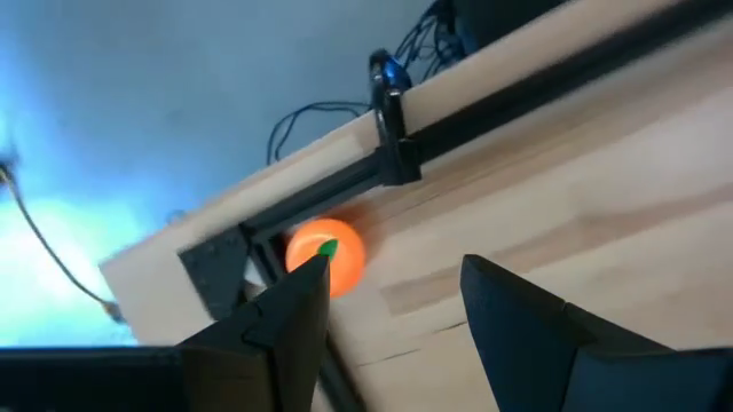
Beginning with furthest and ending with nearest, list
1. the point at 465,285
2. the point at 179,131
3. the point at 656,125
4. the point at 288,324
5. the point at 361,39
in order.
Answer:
the point at 179,131 > the point at 361,39 > the point at 656,125 > the point at 465,285 > the point at 288,324

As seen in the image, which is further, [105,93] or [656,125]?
[105,93]

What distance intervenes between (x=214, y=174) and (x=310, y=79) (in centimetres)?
43.4

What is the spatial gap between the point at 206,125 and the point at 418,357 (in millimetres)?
1090

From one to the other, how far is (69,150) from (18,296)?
0.731 m

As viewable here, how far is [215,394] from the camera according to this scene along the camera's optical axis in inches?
1.59

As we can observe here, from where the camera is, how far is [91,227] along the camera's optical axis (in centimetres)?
134.7

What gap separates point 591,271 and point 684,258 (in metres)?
0.050

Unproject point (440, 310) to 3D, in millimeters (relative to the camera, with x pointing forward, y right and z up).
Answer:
(261, 50, -71)

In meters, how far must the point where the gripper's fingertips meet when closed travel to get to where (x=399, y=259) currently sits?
0.153

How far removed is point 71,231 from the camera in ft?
4.516

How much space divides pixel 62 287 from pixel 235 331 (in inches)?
73.04

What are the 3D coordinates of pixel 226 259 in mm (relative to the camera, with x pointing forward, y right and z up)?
(267, -103, -36)

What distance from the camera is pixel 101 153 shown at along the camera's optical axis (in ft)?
4.167

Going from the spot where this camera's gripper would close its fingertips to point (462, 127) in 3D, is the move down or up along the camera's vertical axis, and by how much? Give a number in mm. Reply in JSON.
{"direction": "up", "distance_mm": 67}

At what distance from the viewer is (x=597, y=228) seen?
22.5 cm

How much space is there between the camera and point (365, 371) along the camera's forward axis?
0.938ft

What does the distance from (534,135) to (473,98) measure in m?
0.043

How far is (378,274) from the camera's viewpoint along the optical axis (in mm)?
267

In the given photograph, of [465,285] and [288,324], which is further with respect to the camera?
[465,285]

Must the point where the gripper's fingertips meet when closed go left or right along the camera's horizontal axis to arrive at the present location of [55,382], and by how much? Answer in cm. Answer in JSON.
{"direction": "left", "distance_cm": 4.0}

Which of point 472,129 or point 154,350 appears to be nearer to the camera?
point 154,350

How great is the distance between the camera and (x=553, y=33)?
20.9cm

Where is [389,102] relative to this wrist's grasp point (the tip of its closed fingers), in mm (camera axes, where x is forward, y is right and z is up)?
(99, 1, 79)

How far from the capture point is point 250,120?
3.618 feet

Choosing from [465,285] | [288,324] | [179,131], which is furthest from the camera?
[179,131]

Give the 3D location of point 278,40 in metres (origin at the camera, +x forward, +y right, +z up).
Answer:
(1.033, -0.254, 0.473)
